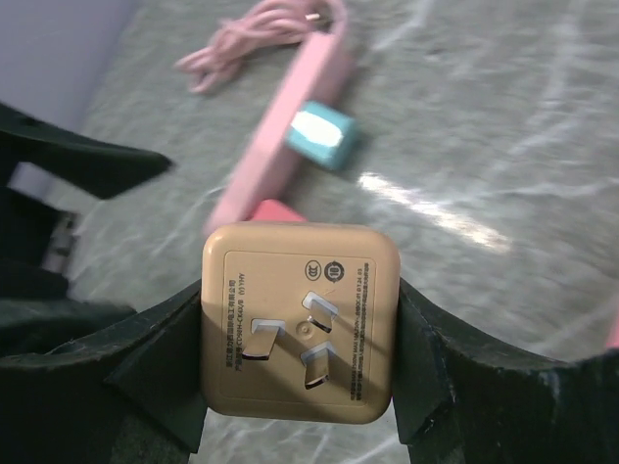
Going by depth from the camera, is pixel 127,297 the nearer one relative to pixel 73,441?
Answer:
No
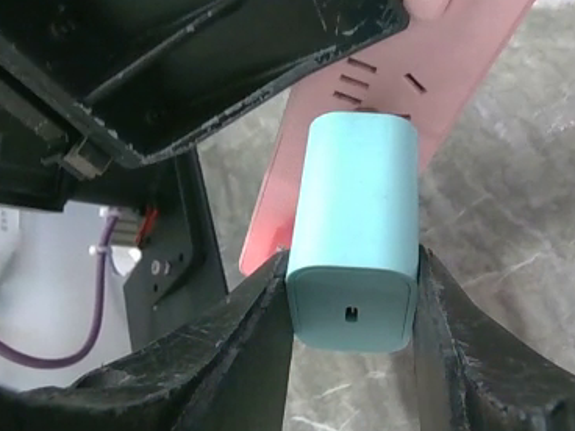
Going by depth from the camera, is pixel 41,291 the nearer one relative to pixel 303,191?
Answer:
No
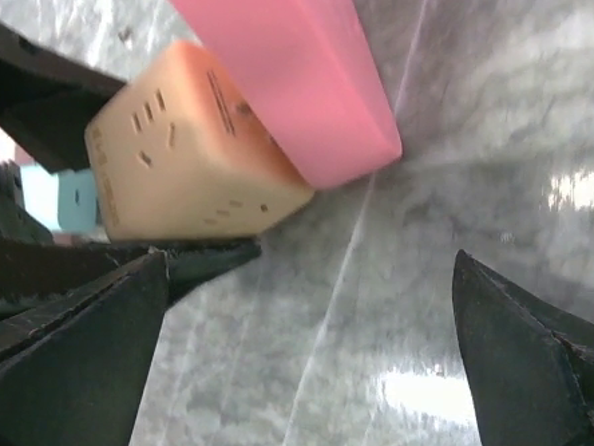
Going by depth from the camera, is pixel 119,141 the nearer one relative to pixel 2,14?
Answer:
Yes
